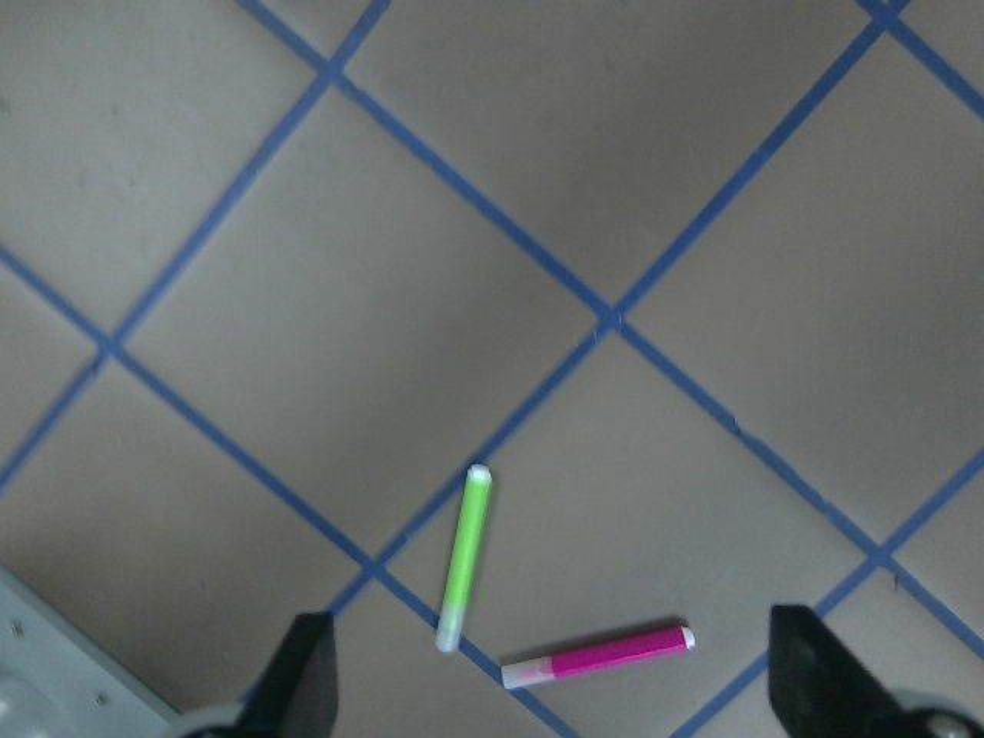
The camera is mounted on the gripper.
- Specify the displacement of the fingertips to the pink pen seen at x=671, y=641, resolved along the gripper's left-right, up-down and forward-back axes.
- Right 10.5 cm, down 15.9 cm, forward 30.2 cm.
